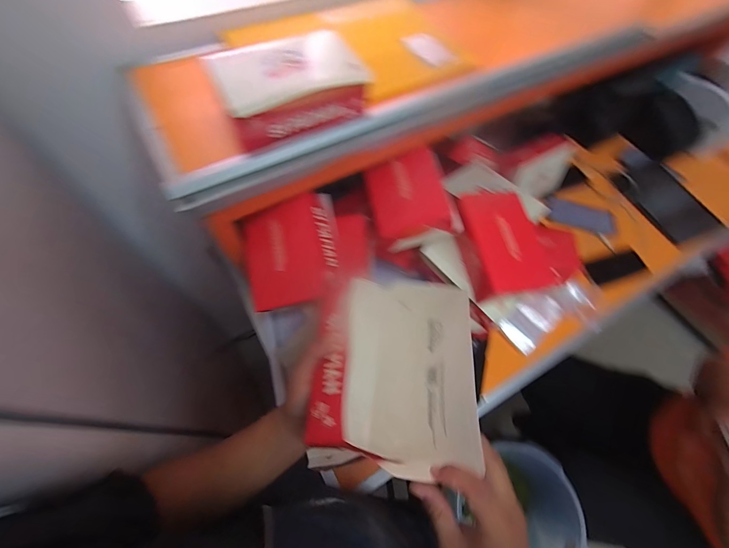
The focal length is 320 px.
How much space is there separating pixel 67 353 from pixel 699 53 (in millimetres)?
1656

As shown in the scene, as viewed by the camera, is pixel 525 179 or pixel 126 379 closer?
pixel 525 179

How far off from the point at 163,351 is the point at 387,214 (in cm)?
75.3

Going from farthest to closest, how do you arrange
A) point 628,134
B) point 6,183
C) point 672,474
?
point 628,134
point 672,474
point 6,183

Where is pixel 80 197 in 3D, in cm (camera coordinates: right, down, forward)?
(-48.1, -12.9, 54.1)

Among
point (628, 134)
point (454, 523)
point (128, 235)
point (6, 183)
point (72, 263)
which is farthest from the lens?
point (628, 134)

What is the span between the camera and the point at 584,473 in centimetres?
93.0

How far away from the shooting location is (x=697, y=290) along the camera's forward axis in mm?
1362

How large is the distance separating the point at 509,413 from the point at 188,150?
1.383 metres

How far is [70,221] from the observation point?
1.772 ft

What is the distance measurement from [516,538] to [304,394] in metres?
0.230

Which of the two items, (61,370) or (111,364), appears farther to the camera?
(111,364)

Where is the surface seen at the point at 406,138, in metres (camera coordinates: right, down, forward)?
(0.065, -0.208, 0.490)

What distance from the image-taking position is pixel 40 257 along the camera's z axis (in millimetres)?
516

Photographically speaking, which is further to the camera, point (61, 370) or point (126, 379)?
point (126, 379)

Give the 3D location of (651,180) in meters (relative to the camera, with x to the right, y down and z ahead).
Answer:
(0.781, -0.255, 0.868)

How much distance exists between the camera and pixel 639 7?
37.85 inches

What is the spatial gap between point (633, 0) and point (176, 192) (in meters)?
1.372

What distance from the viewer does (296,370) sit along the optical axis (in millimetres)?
367

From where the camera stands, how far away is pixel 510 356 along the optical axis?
61.7 centimetres

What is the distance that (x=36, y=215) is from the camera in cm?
47.0

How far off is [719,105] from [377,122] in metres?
1.026

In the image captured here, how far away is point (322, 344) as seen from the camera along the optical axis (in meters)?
0.365
